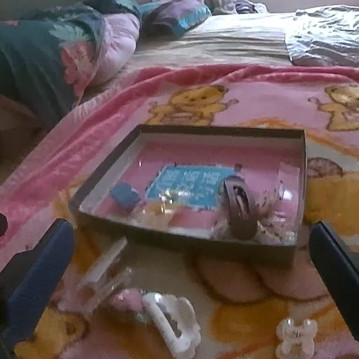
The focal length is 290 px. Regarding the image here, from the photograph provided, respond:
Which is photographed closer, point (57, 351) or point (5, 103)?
point (57, 351)

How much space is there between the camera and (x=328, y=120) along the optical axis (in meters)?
0.489

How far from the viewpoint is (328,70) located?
627 mm

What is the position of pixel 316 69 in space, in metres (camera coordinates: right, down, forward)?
(0.347, -0.270, 0.640)

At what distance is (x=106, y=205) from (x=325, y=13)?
1.522 meters

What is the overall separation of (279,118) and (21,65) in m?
0.555

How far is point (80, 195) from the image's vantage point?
1.351ft

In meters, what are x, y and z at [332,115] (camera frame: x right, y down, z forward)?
(0.297, -0.119, 0.500)

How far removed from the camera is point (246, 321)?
255 millimetres

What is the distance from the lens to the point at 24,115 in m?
0.636

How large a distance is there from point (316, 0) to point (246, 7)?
73.2 cm

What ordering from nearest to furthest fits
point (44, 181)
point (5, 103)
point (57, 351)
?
point (57, 351), point (44, 181), point (5, 103)

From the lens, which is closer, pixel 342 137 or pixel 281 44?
pixel 342 137

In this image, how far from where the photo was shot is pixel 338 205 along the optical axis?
33.9cm

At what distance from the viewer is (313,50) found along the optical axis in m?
0.740

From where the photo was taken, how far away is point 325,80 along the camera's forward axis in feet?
1.987

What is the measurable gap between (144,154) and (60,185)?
0.166m

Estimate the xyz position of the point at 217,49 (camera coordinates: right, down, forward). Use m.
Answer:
(0.141, -0.483, 1.004)

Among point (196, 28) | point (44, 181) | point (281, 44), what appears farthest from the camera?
point (196, 28)

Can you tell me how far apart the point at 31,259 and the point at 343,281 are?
0.103m

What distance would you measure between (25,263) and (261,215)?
28.3 cm

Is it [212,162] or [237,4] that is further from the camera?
[237,4]

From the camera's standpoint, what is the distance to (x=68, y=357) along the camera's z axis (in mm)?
242
